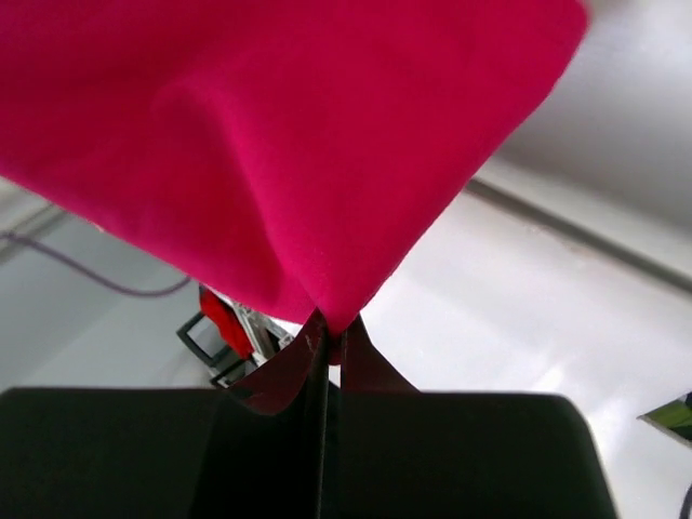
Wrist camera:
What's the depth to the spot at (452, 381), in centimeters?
47.3cm
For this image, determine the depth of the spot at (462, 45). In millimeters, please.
174mm
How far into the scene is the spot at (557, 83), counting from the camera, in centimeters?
19.8cm
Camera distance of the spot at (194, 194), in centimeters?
16.6cm
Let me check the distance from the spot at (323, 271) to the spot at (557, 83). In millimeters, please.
148mm
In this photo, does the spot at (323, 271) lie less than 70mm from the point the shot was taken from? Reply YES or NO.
NO
